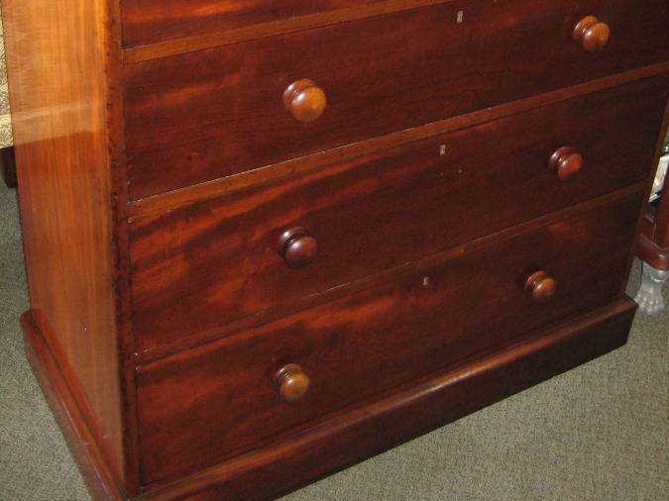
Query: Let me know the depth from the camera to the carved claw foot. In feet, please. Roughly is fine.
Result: It's 11ft away.
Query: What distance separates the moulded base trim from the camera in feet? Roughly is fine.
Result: Roughly 9ft from the viewpoint.
